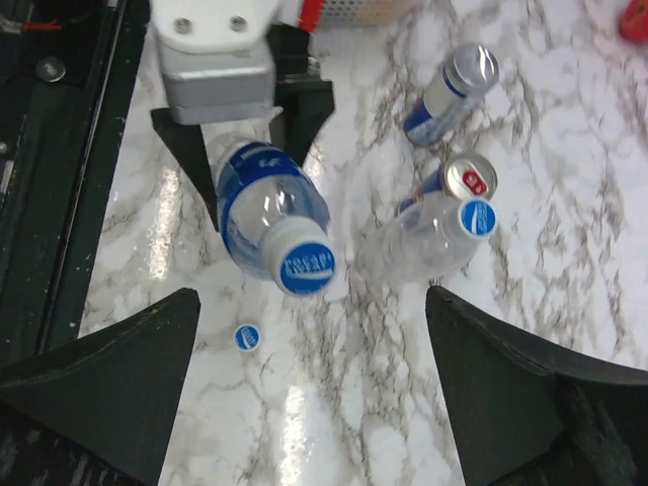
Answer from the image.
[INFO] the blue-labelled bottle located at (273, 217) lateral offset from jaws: 2 centimeters to the left
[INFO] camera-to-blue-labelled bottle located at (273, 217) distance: 19 centimeters
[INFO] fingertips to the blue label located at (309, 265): 2 centimeters
